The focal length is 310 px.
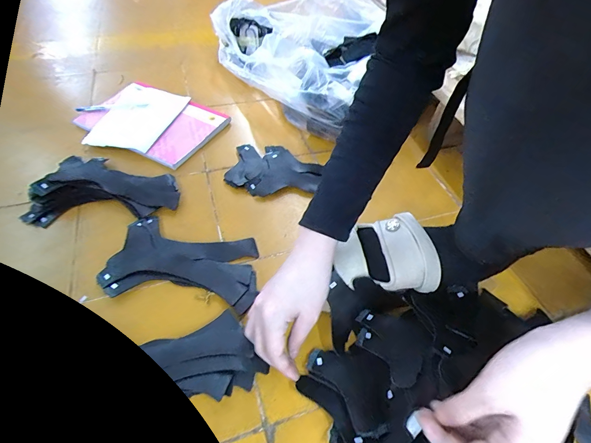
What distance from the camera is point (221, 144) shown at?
1.991 ft

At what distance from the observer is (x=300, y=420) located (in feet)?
1.10

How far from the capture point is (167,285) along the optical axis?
0.42 m

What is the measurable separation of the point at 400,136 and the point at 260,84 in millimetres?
374

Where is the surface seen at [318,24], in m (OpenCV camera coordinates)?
(0.054, -0.452, 0.716)

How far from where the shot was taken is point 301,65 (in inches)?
23.43

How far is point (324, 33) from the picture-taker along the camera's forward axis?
71.8 cm

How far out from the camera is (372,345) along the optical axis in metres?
0.35

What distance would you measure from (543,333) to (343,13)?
2.447 feet

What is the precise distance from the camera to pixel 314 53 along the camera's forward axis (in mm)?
586

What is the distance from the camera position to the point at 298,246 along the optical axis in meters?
0.34

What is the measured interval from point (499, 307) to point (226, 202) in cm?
42.3

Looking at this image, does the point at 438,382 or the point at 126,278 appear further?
the point at 126,278

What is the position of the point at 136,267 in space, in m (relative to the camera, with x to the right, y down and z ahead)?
(-0.214, 0.063, 0.421)

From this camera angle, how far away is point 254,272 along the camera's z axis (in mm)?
435

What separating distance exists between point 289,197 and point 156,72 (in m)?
0.54

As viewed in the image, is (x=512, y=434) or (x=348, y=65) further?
(x=348, y=65)

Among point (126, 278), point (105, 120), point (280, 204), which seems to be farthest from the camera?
point (105, 120)

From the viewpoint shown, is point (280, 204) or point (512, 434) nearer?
point (512, 434)

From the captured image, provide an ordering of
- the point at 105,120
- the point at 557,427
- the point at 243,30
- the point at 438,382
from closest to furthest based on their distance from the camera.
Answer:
the point at 557,427 → the point at 438,382 → the point at 105,120 → the point at 243,30

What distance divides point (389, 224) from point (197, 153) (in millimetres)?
366

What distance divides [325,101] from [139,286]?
0.42 meters

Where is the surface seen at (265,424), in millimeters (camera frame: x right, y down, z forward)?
(-32, 215, 330)
